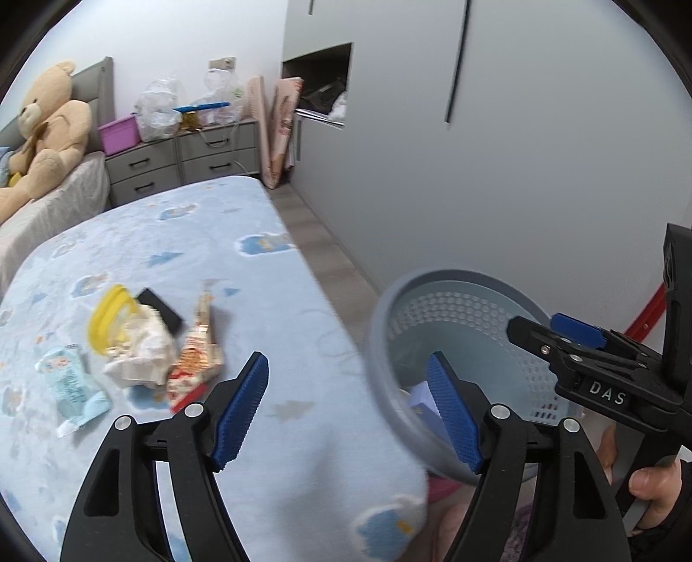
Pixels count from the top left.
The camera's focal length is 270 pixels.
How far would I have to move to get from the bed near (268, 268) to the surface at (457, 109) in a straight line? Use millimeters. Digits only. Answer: 508
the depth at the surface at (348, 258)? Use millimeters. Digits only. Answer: 1096
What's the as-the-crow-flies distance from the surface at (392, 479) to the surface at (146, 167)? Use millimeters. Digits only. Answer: 1656
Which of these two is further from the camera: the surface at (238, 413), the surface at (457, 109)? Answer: surface at (457, 109)
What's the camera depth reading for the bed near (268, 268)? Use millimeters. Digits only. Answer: 310
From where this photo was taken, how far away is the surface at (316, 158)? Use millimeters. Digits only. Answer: 1143
